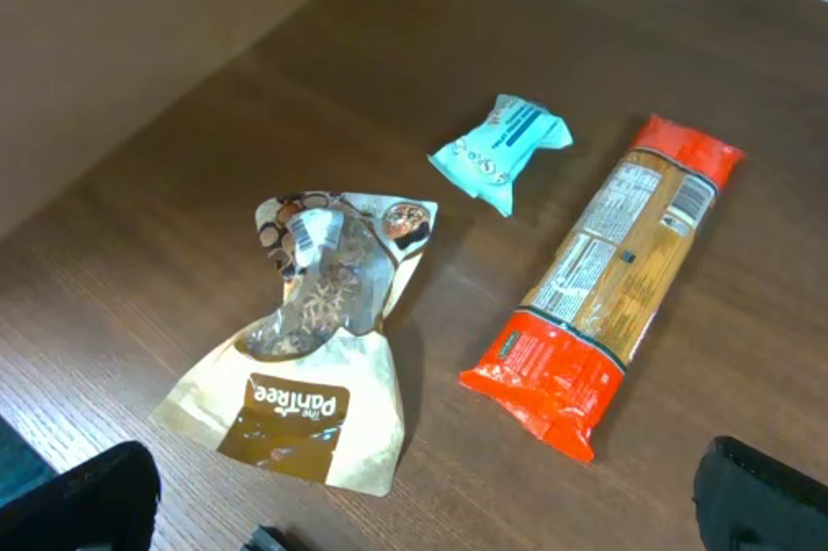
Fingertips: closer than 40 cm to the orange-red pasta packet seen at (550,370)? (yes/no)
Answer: Yes.
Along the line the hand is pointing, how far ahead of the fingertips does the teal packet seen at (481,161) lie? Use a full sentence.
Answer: The approach depth from the fingertips to the teal packet seen at (481,161) is about 35.3 cm.
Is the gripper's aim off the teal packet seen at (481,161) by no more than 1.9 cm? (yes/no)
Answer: No.
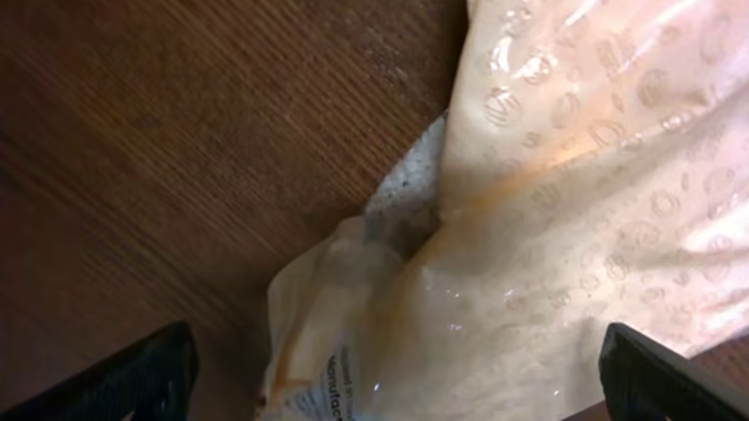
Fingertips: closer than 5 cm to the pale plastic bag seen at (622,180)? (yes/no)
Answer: No.
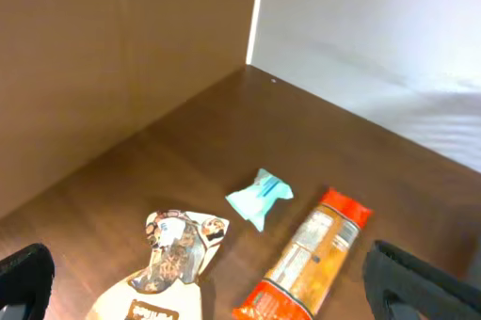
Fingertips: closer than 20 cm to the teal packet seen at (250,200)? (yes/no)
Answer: No.
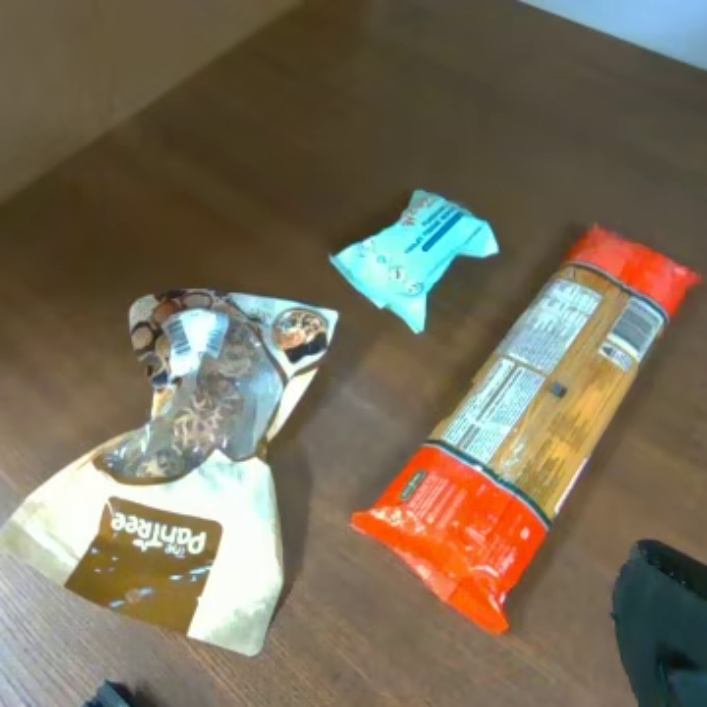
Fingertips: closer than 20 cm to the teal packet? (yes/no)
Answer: No.
